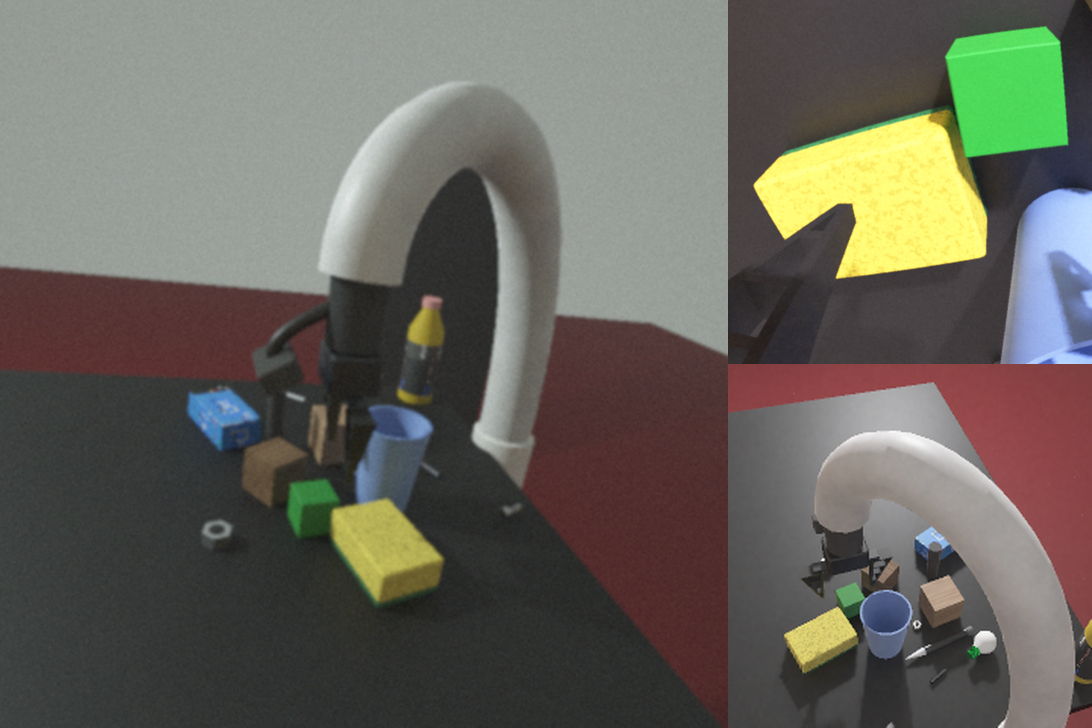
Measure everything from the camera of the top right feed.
Q1. Compute the norm of the vector from the cup located at (x=1078, y=309) to the block located at (x=1008, y=91).
[A] 0.165 m
[B] 0.019 m
[C] 0.080 m
[D] 0.039 m
A1. C

Q2. Depth estimate for the cup located at (x=1078, y=309), please.
[A] 0.078 m
[B] 0.038 m
[C] 0.055 m
[D] 0.112 m
A2. D

Q3. depth from camera for the sponge located at (x=888, y=192)
[A] 0.700 m
[B] 0.167 m
[C] 0.342 m
[D] 0.081 m
A3. B

Q4. I need to know which is nearer the camera, pixel (x=994, y=213) or pixel (x=969, y=62).
[A] pixel (x=994, y=213)
[B] pixel (x=969, y=62)
A4. B

